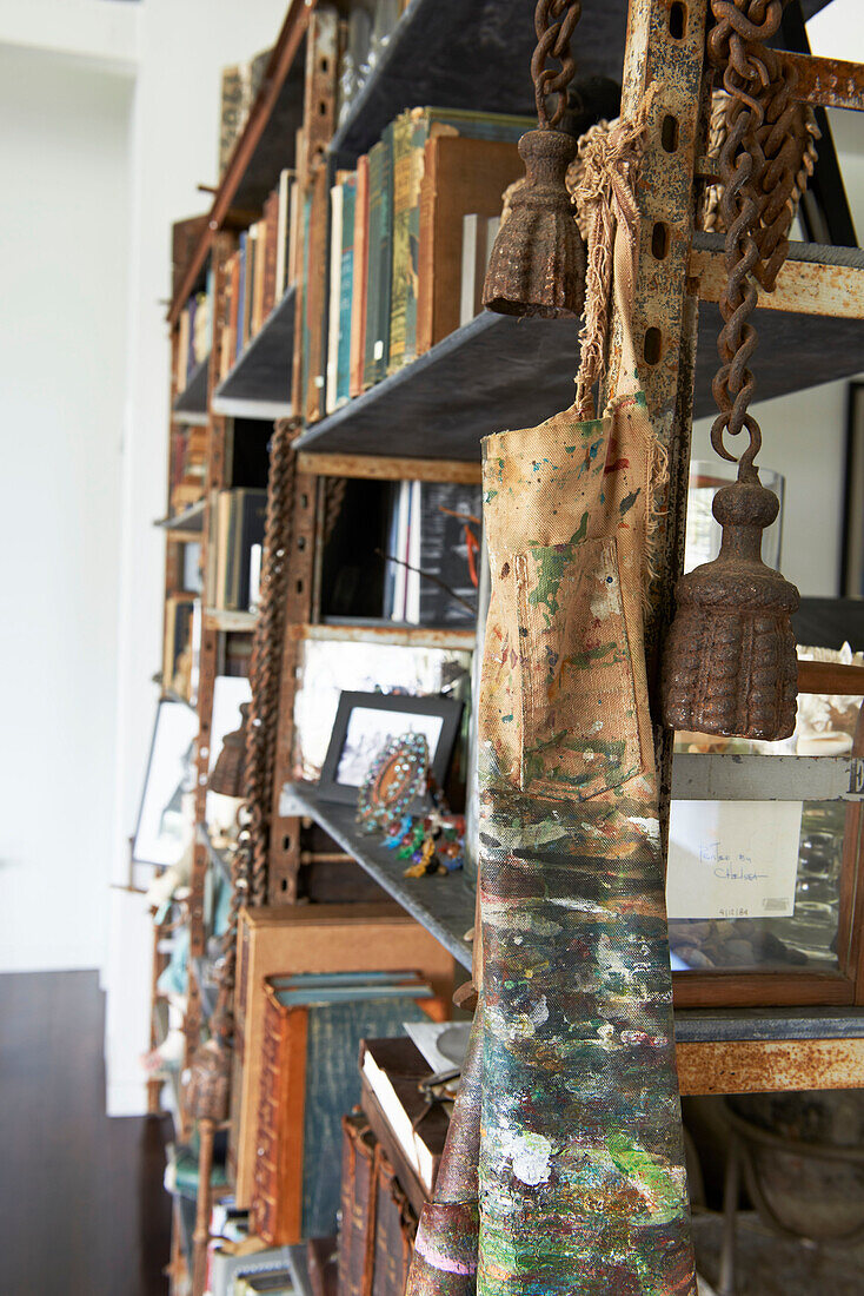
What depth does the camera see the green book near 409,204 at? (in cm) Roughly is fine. 161 centimeters
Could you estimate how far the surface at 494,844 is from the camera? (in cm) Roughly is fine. 116 centimeters
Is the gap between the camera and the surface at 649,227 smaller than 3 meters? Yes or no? Yes
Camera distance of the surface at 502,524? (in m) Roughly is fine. 1.16 meters
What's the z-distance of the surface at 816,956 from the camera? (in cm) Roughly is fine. 131 centimeters
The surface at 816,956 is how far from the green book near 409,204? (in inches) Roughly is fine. 32 inches
